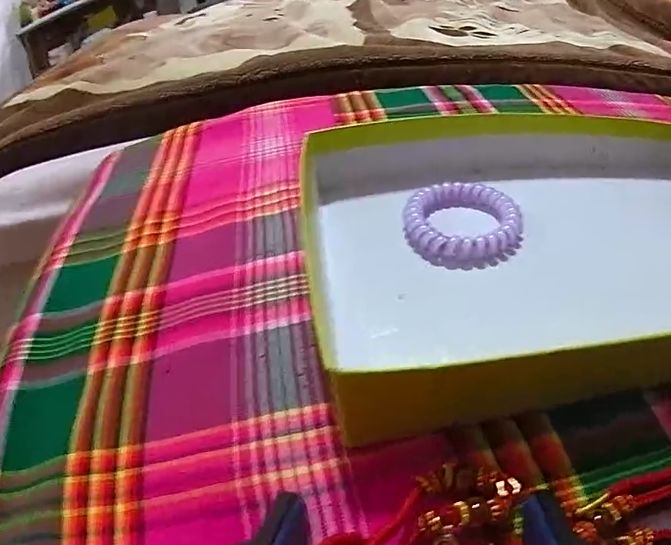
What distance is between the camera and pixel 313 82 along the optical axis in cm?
45.5

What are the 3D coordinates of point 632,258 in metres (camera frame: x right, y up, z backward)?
(0.126, 0.012, -0.176)

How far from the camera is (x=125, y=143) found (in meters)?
0.46

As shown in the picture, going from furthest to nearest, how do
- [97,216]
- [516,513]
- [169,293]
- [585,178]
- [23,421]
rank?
[97,216] → [585,178] → [169,293] → [23,421] → [516,513]

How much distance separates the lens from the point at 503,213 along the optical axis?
0.647ft

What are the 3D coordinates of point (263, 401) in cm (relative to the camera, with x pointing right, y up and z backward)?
(-2.3, -4.0, -14.5)

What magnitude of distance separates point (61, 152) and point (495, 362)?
519mm

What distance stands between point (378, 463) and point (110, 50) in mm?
1124

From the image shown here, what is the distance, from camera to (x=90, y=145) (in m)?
0.46

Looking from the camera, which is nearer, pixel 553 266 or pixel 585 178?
pixel 553 266

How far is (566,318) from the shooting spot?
15.4cm

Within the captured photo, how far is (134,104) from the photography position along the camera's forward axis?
45.9 cm

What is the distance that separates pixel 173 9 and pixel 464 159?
2.32 metres

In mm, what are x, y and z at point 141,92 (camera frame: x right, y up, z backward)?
(-219, 210, -474)

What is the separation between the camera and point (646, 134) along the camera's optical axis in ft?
0.74

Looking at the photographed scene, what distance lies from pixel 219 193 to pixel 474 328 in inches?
6.30

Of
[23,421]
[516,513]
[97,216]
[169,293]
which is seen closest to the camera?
[516,513]

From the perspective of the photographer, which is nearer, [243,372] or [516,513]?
[516,513]

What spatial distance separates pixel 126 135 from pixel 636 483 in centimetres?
51.7

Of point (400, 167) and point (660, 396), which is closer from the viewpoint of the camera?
point (660, 396)

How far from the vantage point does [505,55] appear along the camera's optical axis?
0.46 meters

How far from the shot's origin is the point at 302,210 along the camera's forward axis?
16.7 cm

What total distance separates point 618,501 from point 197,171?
0.27 metres
